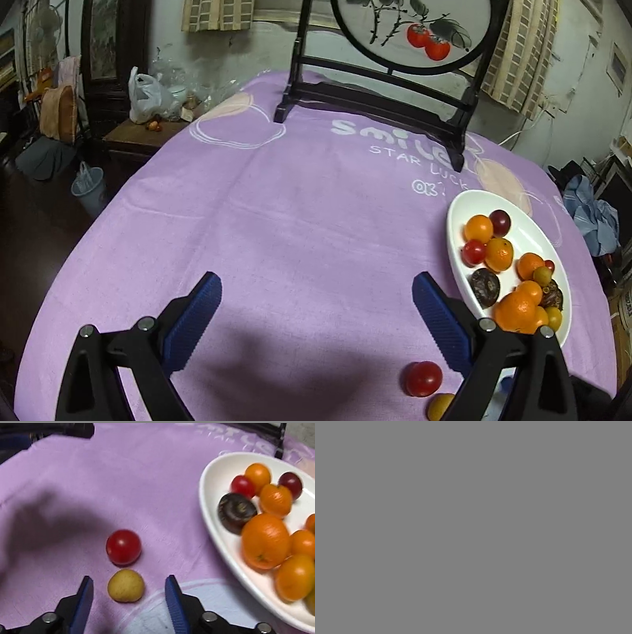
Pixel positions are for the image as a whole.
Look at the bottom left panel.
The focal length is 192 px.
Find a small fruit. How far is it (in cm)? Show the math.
Pixel: (125, 586)
Endpoints: (107, 586), (145, 586)
Span in pixels = 145 - 107 = 38 px
True span ~ 2.7 cm
Depth = focal length * true span / span in pixels = 192 * 2.7 / 38 = 13.6 cm
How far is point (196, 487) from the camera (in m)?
0.22
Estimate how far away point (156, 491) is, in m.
0.22
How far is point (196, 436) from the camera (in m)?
0.32
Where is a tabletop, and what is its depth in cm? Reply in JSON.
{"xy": [77, 484], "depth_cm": 24.3}
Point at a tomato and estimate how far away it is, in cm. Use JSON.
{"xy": [123, 547], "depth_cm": 14.9}
